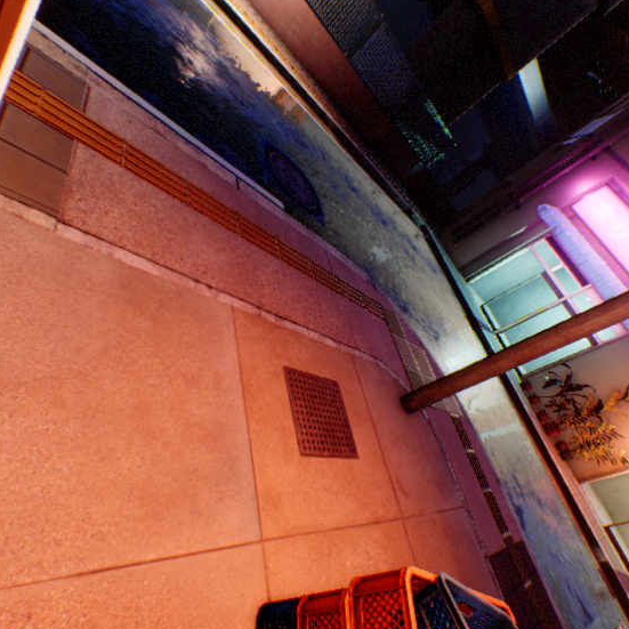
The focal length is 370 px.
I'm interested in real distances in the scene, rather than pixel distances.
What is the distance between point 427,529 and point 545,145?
34.5 meters

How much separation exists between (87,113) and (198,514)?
2622mm

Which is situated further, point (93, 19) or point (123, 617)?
point (93, 19)

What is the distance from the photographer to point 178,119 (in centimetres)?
392

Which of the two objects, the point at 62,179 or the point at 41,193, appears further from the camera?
the point at 62,179

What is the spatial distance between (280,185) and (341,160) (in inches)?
191

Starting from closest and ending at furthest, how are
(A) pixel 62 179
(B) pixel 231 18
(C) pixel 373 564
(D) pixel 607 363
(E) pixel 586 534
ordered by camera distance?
(A) pixel 62 179 < (C) pixel 373 564 < (B) pixel 231 18 < (E) pixel 586 534 < (D) pixel 607 363

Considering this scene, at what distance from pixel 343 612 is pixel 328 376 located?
1.87 meters

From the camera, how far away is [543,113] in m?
27.0

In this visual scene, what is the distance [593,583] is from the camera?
692 centimetres

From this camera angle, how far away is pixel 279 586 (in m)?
1.71

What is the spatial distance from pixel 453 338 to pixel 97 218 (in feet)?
26.6

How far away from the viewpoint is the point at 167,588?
1354 millimetres

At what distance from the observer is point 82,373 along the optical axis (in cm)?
155

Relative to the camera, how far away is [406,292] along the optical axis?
7547mm

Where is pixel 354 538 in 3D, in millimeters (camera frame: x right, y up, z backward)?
(255, -1450, -2287)

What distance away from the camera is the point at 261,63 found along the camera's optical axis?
26.9 feet

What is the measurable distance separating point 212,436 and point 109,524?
24.7 inches

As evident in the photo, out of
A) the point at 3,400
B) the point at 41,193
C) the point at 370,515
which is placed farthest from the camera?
the point at 370,515

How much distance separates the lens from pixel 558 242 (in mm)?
12857

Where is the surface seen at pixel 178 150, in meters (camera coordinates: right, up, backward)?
(-1.16, 1.38, -3.16)

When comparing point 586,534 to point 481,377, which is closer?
point 481,377

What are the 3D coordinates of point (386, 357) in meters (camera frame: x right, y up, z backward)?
(0.84, -0.52, -4.29)
